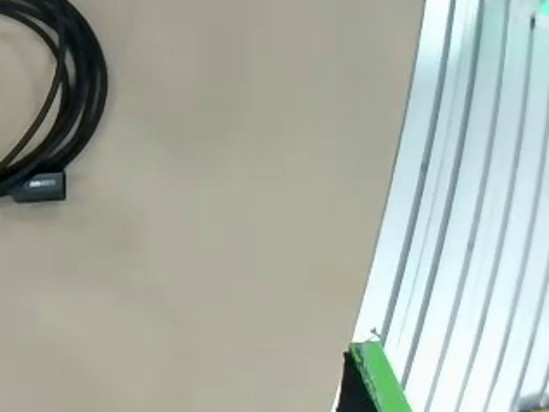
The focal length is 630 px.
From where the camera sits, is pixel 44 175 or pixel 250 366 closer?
pixel 44 175

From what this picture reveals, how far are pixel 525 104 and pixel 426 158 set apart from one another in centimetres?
12.2

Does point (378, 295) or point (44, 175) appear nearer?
point (44, 175)

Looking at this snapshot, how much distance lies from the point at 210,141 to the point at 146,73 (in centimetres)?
5.6

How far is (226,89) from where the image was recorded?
372mm

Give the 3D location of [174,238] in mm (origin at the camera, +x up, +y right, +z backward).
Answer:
(-19, -58, -361)

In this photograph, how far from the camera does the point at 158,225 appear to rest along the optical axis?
1.180ft

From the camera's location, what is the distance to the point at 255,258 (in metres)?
0.37

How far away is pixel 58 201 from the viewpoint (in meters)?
0.34

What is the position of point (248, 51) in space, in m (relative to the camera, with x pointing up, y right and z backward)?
(0.094, -0.014, -0.376)

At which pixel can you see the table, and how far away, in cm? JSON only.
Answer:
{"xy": [205, 127], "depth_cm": 36.8}

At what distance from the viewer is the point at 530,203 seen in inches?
22.16

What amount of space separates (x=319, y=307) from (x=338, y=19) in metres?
0.18

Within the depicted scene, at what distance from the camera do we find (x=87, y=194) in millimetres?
354

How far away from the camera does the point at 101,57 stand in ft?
1.16

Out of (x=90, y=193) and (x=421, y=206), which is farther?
(x=421, y=206)

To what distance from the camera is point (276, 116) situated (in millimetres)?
376

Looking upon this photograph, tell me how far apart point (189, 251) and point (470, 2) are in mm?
386
